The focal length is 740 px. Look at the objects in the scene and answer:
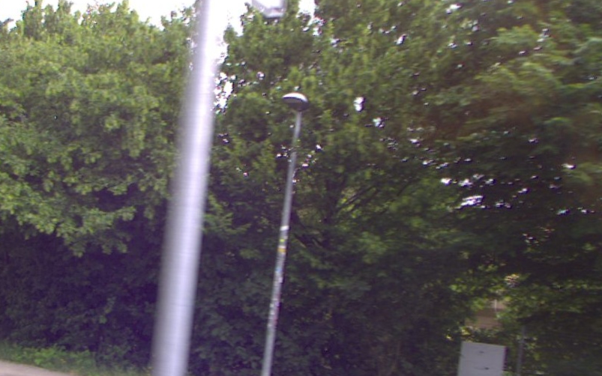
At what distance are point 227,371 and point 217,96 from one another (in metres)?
9.79

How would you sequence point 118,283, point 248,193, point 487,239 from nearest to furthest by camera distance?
point 487,239 → point 248,193 → point 118,283

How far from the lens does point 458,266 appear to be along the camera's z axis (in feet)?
37.4

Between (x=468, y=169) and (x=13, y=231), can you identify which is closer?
(x=468, y=169)

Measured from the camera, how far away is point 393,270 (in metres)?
10.3

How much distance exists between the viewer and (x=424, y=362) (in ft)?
37.8

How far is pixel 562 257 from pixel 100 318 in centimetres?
707

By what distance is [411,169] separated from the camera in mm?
11077

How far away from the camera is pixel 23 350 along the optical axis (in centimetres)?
1248

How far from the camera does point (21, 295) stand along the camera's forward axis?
13.2 meters

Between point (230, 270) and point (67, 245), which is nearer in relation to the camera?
point (67, 245)

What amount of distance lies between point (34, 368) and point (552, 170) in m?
7.51

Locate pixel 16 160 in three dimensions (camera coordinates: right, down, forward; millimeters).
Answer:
(-4312, -466, 10952)

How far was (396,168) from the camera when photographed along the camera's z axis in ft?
34.4

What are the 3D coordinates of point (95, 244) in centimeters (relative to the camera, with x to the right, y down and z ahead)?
(-313, 80, 1112)

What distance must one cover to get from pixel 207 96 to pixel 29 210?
30.1ft

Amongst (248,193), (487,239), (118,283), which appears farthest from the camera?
(118,283)

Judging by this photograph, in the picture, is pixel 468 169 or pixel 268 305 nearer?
pixel 468 169

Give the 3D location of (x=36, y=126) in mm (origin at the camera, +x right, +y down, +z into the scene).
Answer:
(-4284, -1026, 11795)

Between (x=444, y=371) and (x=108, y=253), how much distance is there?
5.28 m

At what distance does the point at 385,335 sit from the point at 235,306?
2.22 m

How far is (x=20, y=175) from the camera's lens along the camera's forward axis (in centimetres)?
1084

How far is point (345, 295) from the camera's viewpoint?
10.7 meters
